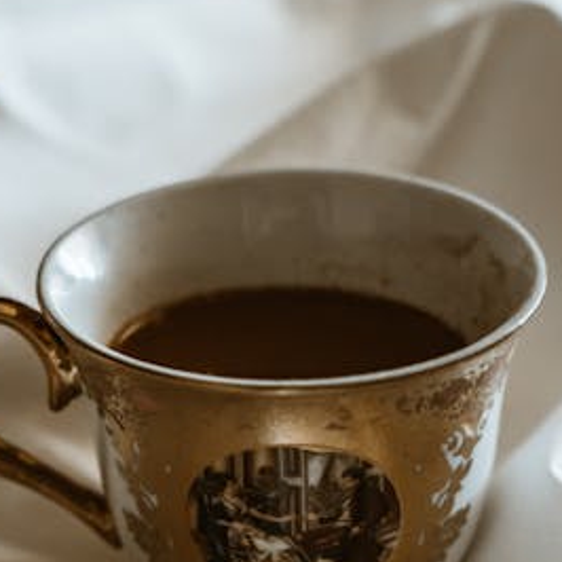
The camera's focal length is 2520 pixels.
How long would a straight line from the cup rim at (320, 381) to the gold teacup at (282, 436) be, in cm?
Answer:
1.2 cm
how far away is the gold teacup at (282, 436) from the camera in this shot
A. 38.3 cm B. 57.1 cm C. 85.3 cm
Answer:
A.
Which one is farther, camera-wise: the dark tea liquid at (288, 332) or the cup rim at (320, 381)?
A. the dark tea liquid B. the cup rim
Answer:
A.
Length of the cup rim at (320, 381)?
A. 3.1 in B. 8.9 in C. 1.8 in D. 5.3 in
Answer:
A.
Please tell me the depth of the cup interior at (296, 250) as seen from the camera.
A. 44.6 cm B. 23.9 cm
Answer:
A.
